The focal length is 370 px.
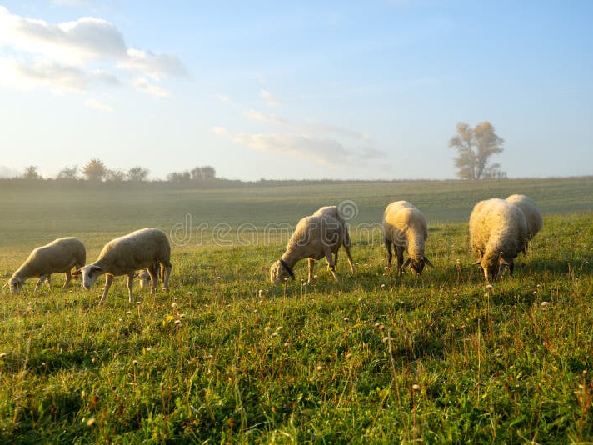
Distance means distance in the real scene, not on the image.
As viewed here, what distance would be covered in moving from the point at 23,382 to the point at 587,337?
264 inches

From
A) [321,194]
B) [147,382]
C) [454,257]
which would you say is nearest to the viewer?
[147,382]

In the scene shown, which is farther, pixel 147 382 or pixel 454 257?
pixel 454 257

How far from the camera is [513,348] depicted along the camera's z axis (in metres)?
4.53

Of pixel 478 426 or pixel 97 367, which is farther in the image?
pixel 97 367

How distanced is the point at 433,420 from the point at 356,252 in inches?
398

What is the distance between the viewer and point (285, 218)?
127 ft

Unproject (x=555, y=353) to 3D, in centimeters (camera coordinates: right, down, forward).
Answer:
(298, 151, 424)

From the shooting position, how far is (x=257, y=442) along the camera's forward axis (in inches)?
132

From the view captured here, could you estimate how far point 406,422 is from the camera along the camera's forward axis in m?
3.43

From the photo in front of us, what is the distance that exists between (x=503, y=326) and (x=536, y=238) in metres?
8.55

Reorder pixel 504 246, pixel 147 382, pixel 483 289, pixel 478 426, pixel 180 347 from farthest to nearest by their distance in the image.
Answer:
pixel 504 246
pixel 483 289
pixel 180 347
pixel 147 382
pixel 478 426

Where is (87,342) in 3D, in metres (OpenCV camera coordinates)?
(-3.12, 1.79, 5.47)

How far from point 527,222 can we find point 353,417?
33.6 feet

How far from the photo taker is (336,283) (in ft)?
29.0

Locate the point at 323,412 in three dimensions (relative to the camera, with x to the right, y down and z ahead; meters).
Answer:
(0.27, 1.89, 3.67)

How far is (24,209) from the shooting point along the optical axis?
154 feet

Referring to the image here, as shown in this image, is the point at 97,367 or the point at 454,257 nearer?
the point at 97,367

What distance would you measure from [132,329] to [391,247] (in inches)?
297

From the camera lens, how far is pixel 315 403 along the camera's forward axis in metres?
3.85

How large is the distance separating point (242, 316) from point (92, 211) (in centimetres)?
4775

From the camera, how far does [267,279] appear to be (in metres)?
10.3

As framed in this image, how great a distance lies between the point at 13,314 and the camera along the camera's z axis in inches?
292
